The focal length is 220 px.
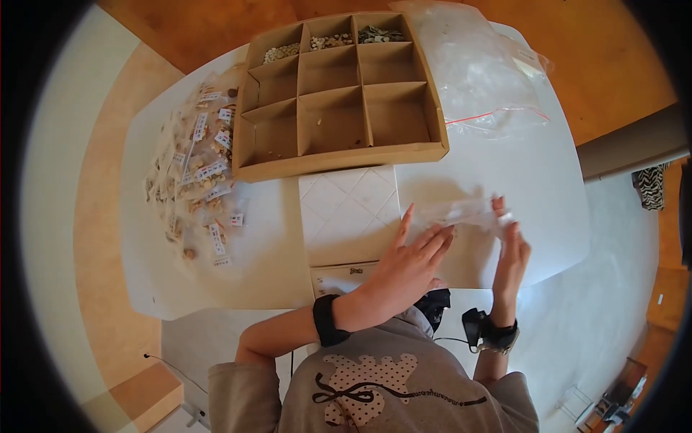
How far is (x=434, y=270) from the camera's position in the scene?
0.822ft

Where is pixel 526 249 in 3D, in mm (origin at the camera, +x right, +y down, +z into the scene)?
(217, 44, 224)

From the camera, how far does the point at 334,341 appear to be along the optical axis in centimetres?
21.6

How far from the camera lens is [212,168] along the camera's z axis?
27.2cm

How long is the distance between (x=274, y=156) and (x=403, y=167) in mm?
198

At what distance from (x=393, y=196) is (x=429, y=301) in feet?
1.00

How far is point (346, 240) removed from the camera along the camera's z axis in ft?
0.94

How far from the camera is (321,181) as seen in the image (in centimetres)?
29.1

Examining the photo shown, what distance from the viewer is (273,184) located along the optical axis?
33.1 centimetres

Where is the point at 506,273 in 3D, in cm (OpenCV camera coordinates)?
(18.6, 7.2, 22.7)

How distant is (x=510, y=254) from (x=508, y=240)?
17mm

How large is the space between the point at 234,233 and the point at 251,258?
0.157 ft

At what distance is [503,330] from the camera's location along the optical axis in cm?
23.9

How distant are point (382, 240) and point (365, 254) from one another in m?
0.03

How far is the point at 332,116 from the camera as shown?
31.6 centimetres

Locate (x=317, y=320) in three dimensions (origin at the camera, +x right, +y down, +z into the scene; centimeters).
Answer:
(-4.5, 11.5, 22.3)

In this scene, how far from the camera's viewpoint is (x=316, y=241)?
28.7 cm

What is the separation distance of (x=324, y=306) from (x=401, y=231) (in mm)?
128
